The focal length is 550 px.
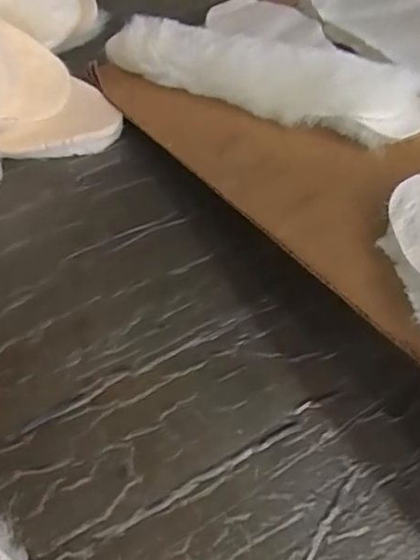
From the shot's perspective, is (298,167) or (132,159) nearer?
(298,167)

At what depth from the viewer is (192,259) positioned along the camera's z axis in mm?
412

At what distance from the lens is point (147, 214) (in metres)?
0.432

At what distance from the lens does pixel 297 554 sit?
1.021 feet

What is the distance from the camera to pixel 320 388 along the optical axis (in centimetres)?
36.1

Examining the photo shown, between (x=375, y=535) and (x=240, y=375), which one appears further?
(x=240, y=375)

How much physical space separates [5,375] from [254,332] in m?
0.166

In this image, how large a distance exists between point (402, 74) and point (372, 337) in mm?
192

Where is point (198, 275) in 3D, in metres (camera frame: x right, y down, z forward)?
(-0.008, -0.004, 0.405)

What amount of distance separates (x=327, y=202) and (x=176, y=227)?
0.402 ft

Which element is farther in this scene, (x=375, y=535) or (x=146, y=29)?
(x=146, y=29)

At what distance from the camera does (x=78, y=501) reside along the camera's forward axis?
12.65 inches

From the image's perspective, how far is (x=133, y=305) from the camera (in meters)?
0.389

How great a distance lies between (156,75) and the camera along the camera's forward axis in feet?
1.528

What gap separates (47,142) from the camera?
0.444 m

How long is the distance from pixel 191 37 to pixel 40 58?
0.416ft

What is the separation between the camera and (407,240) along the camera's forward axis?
1.016 ft

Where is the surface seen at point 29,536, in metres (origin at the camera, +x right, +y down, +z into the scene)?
(-0.099, 0.139, 0.309)

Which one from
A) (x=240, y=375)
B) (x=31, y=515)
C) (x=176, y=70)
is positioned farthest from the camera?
(x=176, y=70)

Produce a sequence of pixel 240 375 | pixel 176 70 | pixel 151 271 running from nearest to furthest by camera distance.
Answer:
pixel 240 375 < pixel 151 271 < pixel 176 70

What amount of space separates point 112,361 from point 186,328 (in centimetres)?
5.4

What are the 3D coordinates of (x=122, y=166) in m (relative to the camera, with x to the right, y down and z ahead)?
(-0.073, -0.096, 0.458)

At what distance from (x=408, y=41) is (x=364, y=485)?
13.74 inches
